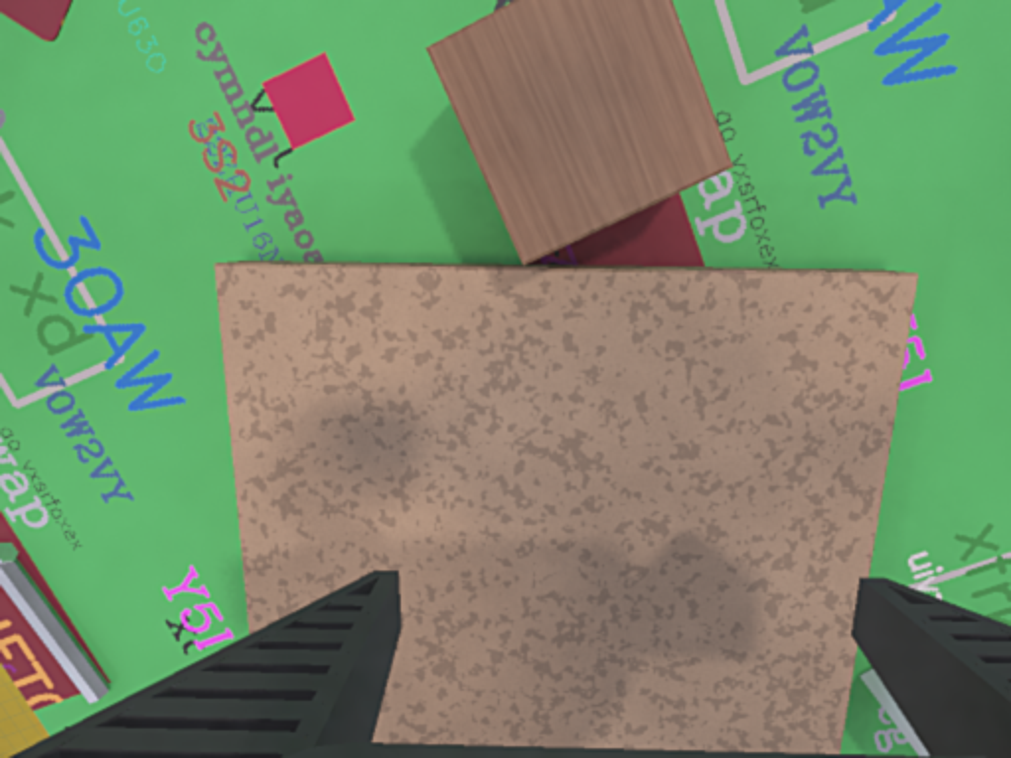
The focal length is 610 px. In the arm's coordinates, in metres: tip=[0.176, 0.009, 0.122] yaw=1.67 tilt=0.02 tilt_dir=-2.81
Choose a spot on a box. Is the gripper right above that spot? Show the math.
Box: pixel (573, 486)
Where the gripper would land: (590, 468)
Offset right in the picture ~ -0.005 m
Offset up in the picture ~ -0.006 m
Picture right, in the arm's axes = (cos(yaw), sin(yaw)) = (cos(1.67), sin(1.67)) = (-0.099, 0.995)
Picture up, in the arm's axes = (-sin(yaw), cos(yaw)) = (-0.995, -0.099)
Move = offset right * picture right + offset up * picture up = -0.005 * (-0.099, 0.995) + (-0.006) * (-0.995, -0.099) = (0.006, -0.004) m
Target = tip + move = (0.176, 0.009) + (0.006, -0.004) = (0.182, 0.005) m
Length of the move = sqrt(0.006**2 + (-0.004)**2) = 0.007 m
Lined up (within 0.02 m)? 0.007 < 0.02, so yes
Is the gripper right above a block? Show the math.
Block: pixel (579, 113)
Where the gripper would land: (590, 468)
Offset right in the picture ~ -0.007 m
Offset up in the picture ~ 0.089 m
Picture right, in the arm's axes = (cos(yaw), sin(yaw)) = (cos(1.67), sin(1.67)) = (-0.099, 0.995)
Picture up, in the arm's axes = (-sin(yaw), cos(yaw)) = (-0.995, -0.099)
Move = offset right * picture right + offset up * picture up = -0.007 * (-0.099, 0.995) + 0.089 * (-0.995, -0.099) = (-0.088, -0.016) m
Target = tip + move = (0.176, 0.009) + (-0.088, -0.016) = (0.088, -0.007) m
Length of the move = sqrt((-0.088)**2 + (-0.016)**2) = 0.089 m
Lined up (within 0.02 m)? 0.089 >= 0.02, so no
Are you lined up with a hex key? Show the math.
Hex key: pixel (50, 626)
Where the gripper would land: (590, 468)
Offset right in the picture ~ -0.182 m
Offset up in the picture ~ -0.066 m
Picture right, in the arm's axes = (cos(yaw), sin(yaw)) = (cos(1.67), sin(1.67)) = (-0.099, 0.995)
Picture up, in the arm's axes = (-sin(yaw), cos(yaw)) = (-0.995, -0.099)
Move = offset right * picture right + offset up * picture up = -0.182 * (-0.099, 0.995) + (-0.066) * (-0.995, -0.099) = (0.084, -0.175) m
Target = tip + move = (0.176, 0.009) + (0.084, -0.175) = (0.260, -0.166) m
Length of the move = sqrt(0.084**2 + (-0.175)**2) = 0.194 m
Lined up (within 0.02 m)? 0.194 >= 0.02, so no
